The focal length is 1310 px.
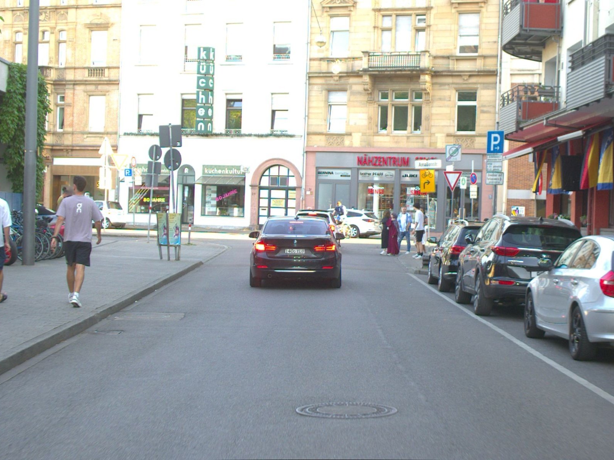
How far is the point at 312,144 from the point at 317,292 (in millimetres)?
46901

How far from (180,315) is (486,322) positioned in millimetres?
4677

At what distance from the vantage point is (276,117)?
2847 inches

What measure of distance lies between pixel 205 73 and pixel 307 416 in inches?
2558

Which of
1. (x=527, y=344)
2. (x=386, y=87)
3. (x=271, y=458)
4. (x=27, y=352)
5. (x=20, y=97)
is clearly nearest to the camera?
(x=271, y=458)

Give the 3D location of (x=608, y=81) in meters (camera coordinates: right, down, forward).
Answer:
(6.40, -3.14, 27.89)

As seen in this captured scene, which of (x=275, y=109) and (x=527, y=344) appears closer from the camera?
(x=527, y=344)

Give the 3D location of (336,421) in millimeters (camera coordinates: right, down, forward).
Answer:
(220, 1426, 9852)

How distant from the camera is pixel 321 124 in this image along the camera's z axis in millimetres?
71243

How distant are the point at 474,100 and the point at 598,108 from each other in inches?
1748

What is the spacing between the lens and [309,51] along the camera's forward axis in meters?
71.5

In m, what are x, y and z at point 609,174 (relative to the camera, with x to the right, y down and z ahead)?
(7.77, -1.42, 33.63)

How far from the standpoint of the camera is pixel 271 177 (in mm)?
72615

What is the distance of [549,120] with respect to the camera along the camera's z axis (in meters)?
38.3

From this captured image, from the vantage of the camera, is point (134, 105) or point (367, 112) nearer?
point (367, 112)

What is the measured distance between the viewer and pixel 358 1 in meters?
70.1

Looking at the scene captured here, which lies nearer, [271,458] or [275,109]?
[271,458]

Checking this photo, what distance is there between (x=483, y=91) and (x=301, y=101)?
33.7ft

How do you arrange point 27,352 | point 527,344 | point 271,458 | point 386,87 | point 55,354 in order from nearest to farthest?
point 271,458 → point 27,352 → point 55,354 → point 527,344 → point 386,87

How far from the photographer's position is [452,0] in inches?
2686

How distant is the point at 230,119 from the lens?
241 feet

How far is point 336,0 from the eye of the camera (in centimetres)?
7075

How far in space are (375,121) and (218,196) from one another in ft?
33.9
